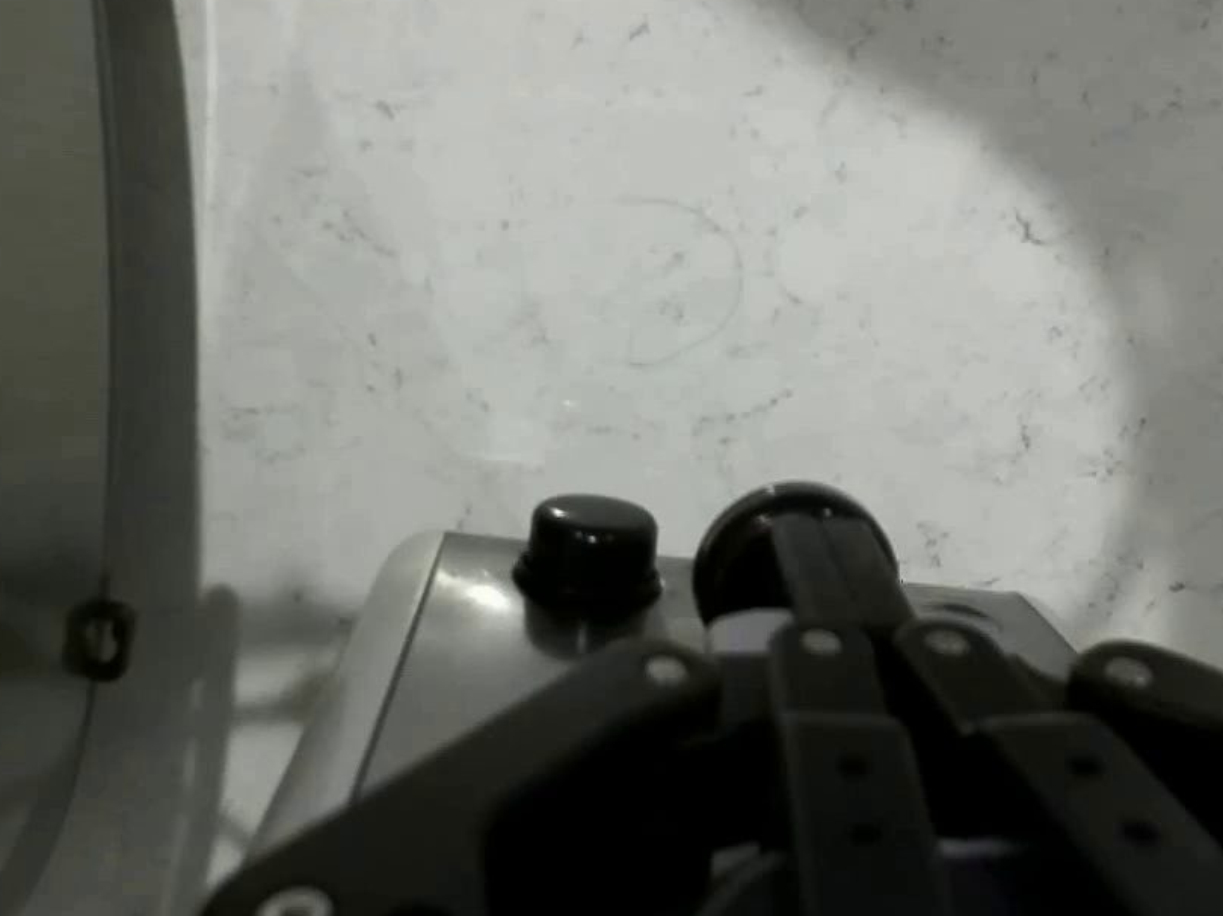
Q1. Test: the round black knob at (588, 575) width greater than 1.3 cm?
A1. Yes

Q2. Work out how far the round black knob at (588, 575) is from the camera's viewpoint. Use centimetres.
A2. From the lens, the round black knob at (588, 575) is about 21.0 cm away.

